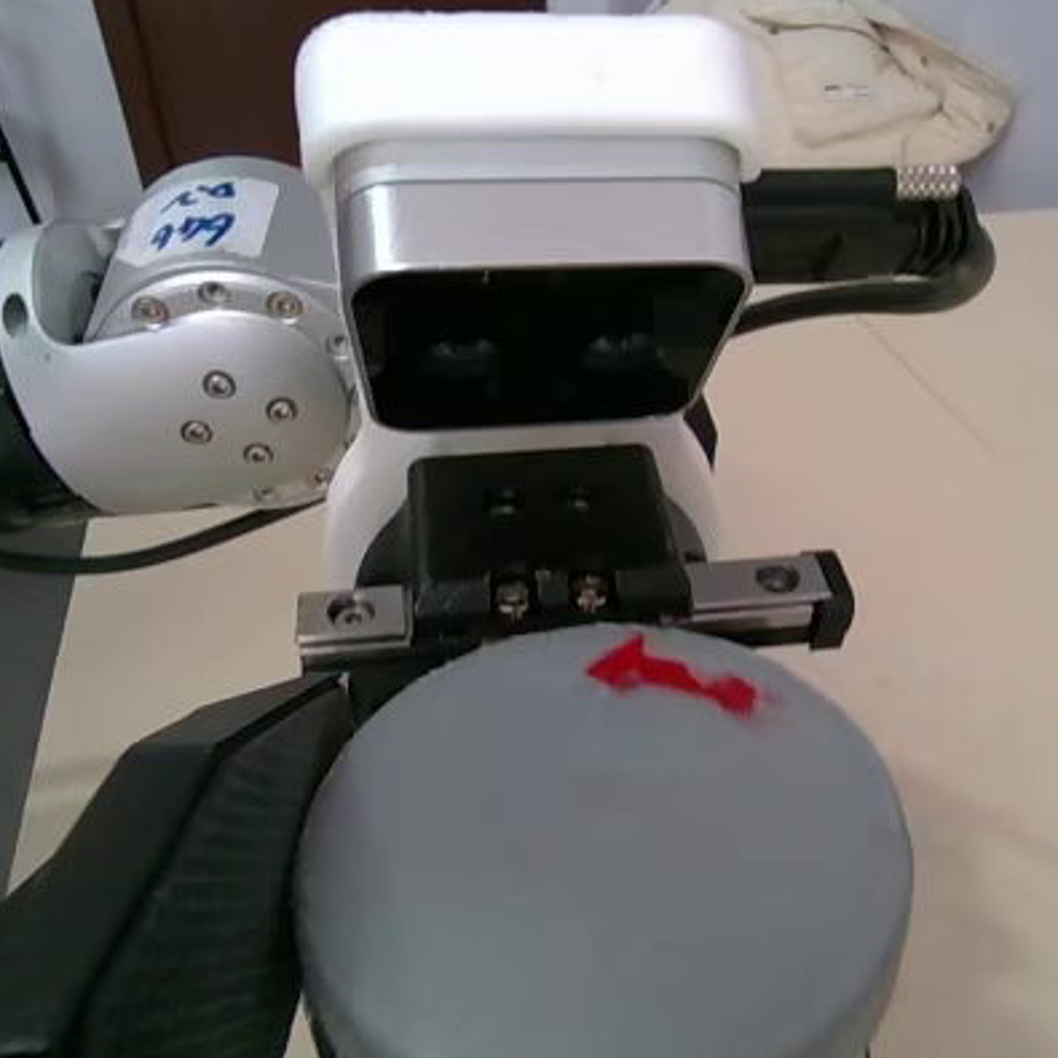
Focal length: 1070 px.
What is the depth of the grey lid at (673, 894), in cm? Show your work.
Physical size ≈ 4.7 cm
Opposite edges: (298, 894), (909, 894)
Size in the image = 909 − 298 = 611 px
Distance = focal length × physical size ÷ size in the image = 1070 × 4.7 ÷ 611 = 8.2 cm
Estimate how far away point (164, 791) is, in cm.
6.9
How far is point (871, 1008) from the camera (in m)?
0.075
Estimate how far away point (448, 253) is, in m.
0.101
